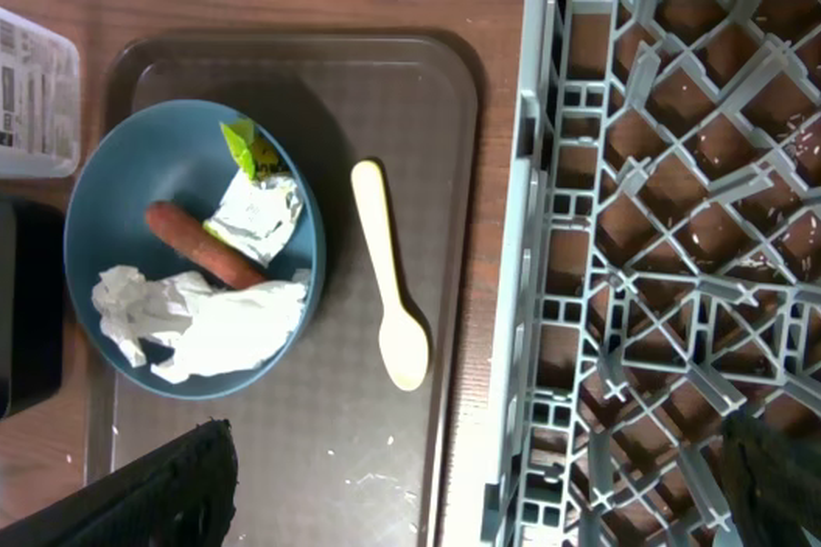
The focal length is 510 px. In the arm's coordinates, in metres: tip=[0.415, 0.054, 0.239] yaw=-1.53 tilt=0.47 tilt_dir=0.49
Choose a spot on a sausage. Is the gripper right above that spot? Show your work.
Sausage: at (173, 226)
Where the gripper would land: (548, 327)
Error right in the picture ≈ -0.265 m
Error up in the picture ≈ 0.067 m
Picture right, in the arm's axes = (cos(yaw), sin(yaw)) = (cos(-1.53), sin(-1.53)) = (0.041, -0.999)
Picture up, in the arm's axes = (-sin(yaw), cos(yaw)) = (0.999, 0.041)
Move = error right × picture right + error up × picture up = -0.265 × (0.041, -0.999) + 0.067 × (0.999, 0.041) = (0.056, 0.267) m
Target = tip + move = (0.415, 0.054) + (0.056, 0.267) = (0.471, 0.321) m
Distance to move = √(0.056² + 0.267²) = 0.273 m
Lined up (within 0.02 m)? 0.273 ≥ 0.02, so no
